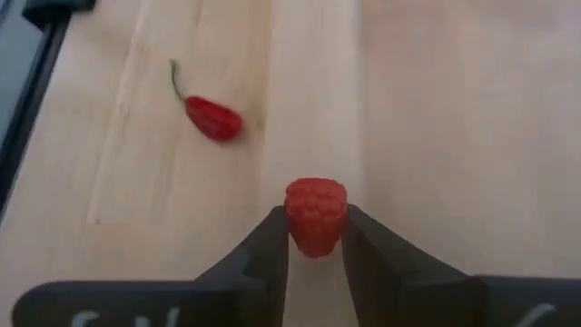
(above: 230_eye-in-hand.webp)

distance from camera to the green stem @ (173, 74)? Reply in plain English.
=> The scene depth at the green stem @ (173, 74) is 0.164 m.
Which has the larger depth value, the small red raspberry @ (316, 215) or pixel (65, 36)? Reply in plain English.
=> Of the small red raspberry @ (316, 215) and pixel (65, 36), the more distant from the viewpoint is pixel (65, 36).
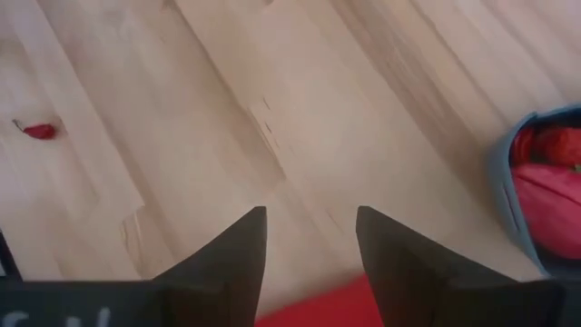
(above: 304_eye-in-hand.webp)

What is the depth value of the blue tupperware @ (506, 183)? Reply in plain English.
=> In camera coordinates, the blue tupperware @ (506, 183) has a depth of 0.163 m.
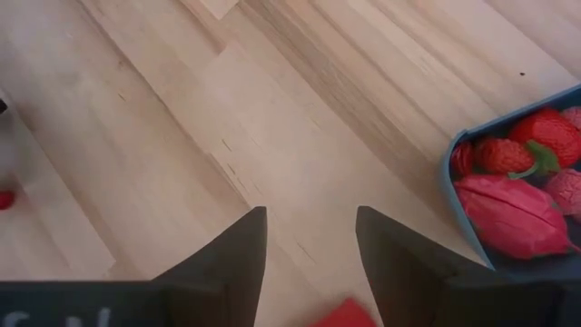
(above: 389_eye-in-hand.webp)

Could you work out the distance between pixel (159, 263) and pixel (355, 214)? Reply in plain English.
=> A straight line from pixel (159, 263) to pixel (355, 214) would be 0.188 m long.
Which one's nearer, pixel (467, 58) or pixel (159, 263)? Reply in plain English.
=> Comparing pixel (467, 58) with pixel (159, 263), the nearer to the camera is pixel (467, 58).
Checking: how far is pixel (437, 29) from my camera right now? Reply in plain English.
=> The distance from the camera to pixel (437, 29) is 0.238 m.
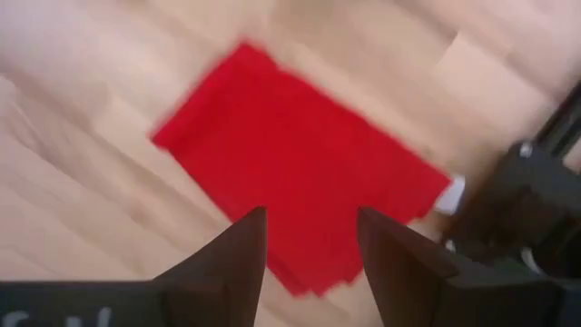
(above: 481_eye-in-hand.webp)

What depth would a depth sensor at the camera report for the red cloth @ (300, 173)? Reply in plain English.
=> The image puts the red cloth @ (300, 173) at a depth of 0.267 m.
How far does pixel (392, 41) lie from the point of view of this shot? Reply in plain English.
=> In camera coordinates, pixel (392, 41) has a depth of 0.272 m.
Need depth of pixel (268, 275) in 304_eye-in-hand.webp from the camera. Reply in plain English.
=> By my estimate, pixel (268, 275) in 304_eye-in-hand.webp is 0.259 m from the camera.
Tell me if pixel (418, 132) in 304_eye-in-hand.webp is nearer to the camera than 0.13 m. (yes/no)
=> No
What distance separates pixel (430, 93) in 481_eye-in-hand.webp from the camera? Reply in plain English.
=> The estimated depth of pixel (430, 93) in 481_eye-in-hand.webp from the camera is 0.274 m.
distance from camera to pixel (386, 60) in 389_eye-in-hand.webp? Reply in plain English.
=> The depth of pixel (386, 60) in 389_eye-in-hand.webp is 0.245 m.
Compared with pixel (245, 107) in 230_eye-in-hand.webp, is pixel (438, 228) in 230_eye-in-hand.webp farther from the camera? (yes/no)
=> No
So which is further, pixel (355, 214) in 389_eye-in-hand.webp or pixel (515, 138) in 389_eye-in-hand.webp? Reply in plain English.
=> Of pixel (355, 214) in 389_eye-in-hand.webp and pixel (515, 138) in 389_eye-in-hand.webp, the one sitting further away is pixel (355, 214) in 389_eye-in-hand.webp.
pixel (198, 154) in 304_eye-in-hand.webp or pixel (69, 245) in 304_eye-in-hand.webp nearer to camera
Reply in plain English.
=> Of the two, pixel (198, 154) in 304_eye-in-hand.webp and pixel (69, 245) in 304_eye-in-hand.webp, the one nearest the camera is pixel (198, 154) in 304_eye-in-hand.webp.
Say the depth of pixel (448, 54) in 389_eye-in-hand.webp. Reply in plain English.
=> The estimated depth of pixel (448, 54) in 389_eye-in-hand.webp from the camera is 0.235 m.
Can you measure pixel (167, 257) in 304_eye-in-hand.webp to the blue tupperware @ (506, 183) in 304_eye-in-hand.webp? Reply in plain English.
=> A straight line from pixel (167, 257) in 304_eye-in-hand.webp to the blue tupperware @ (506, 183) in 304_eye-in-hand.webp would be 0.282 m long.
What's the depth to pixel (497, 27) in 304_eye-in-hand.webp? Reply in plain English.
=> From where the picture was taken, pixel (497, 27) in 304_eye-in-hand.webp is about 0.214 m away.
